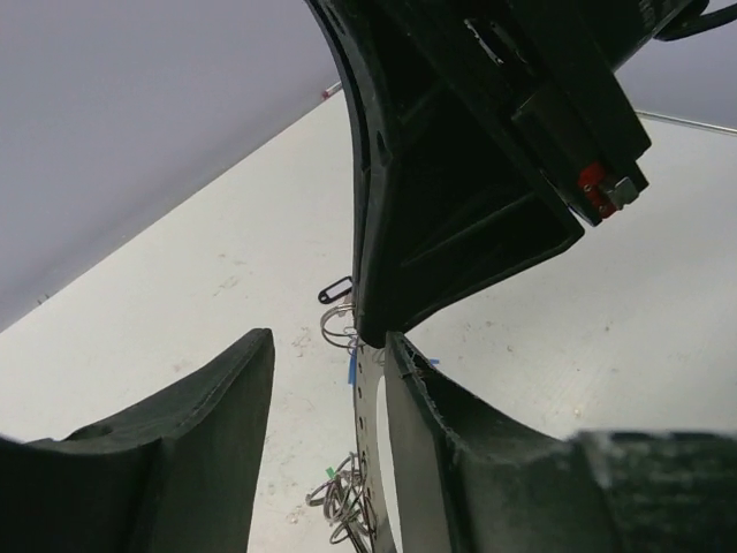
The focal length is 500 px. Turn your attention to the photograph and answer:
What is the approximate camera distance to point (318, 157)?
2.471ft

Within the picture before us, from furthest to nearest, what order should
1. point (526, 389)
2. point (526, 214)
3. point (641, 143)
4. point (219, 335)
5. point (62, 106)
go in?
point (62, 106)
point (219, 335)
point (526, 389)
point (526, 214)
point (641, 143)

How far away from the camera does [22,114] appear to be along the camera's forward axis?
575 millimetres

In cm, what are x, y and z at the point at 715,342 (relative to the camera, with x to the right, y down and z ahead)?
(29.7, 5.7, 43.6)

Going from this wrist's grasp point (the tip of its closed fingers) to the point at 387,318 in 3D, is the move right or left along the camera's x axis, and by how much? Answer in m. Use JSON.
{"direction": "right", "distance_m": 0.018}

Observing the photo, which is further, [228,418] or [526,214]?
[526,214]

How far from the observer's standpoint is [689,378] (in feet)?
1.375

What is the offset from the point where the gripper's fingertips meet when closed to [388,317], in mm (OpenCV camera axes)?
(19, -5, 19)

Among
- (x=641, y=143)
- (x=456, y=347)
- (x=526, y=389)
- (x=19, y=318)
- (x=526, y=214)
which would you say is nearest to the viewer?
(x=641, y=143)

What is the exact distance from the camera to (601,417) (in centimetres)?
41.0

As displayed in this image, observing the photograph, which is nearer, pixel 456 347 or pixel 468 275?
pixel 468 275

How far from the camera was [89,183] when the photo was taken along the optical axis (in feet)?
2.195

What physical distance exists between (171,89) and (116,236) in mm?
231

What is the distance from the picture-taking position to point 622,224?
0.548m

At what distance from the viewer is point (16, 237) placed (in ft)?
2.061

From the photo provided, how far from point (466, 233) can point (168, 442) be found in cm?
10.8

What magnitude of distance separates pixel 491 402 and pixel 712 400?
170 millimetres

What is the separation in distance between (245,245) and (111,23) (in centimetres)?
32.2

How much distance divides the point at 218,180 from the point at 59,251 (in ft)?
0.812

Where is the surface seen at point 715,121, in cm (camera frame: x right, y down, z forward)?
(46.1, -20.5, 67.9)

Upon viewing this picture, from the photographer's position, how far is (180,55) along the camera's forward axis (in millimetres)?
690

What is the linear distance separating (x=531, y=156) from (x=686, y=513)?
0.106 metres

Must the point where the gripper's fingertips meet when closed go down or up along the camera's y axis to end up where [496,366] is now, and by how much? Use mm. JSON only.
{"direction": "down", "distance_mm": 64}

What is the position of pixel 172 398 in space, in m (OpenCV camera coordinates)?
(-0.036, 0.022, 0.089)

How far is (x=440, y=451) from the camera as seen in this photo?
62 millimetres

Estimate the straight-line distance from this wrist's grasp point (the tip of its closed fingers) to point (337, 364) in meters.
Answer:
0.349
